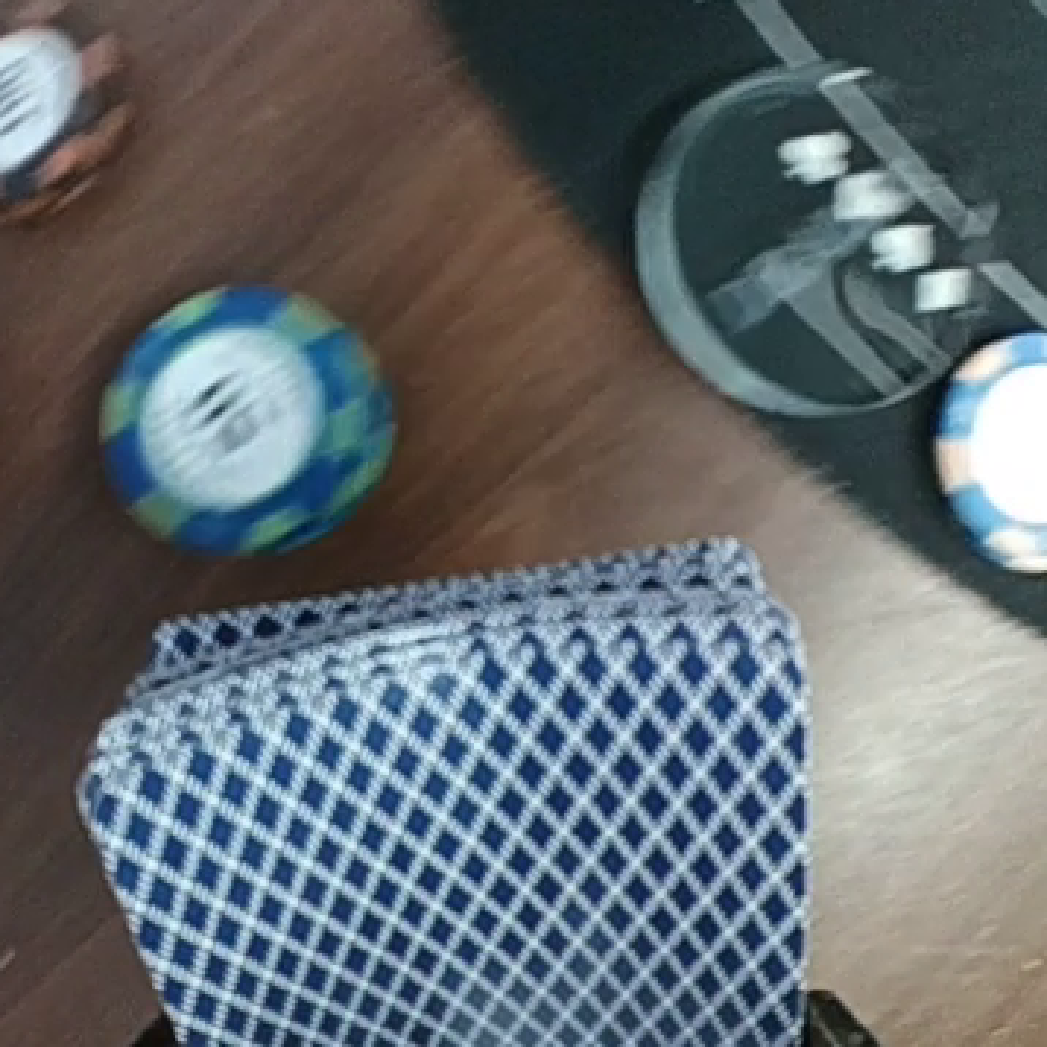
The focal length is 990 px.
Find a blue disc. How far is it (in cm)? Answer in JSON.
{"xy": [250, 413], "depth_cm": 14.7}
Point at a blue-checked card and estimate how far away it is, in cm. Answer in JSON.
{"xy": [451, 846], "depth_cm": 7.3}
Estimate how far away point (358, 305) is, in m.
0.163
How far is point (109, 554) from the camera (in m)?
0.166
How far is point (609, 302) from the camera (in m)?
0.164
